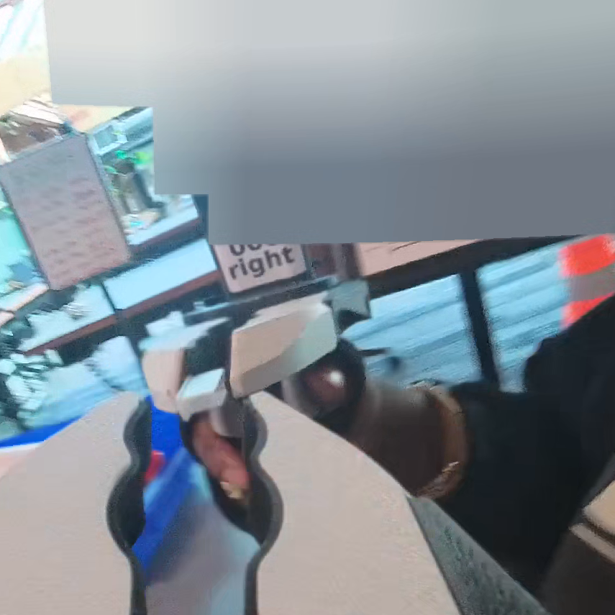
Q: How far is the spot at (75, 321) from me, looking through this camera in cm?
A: 193.5 centimeters.
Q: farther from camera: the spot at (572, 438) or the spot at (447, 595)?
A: The spot at (572, 438).
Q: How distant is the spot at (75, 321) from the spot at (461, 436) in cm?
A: 182.8 centimeters.
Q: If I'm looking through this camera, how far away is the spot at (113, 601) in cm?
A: 6.5 centimeters.
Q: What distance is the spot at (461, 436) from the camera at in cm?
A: 33.7 centimeters.
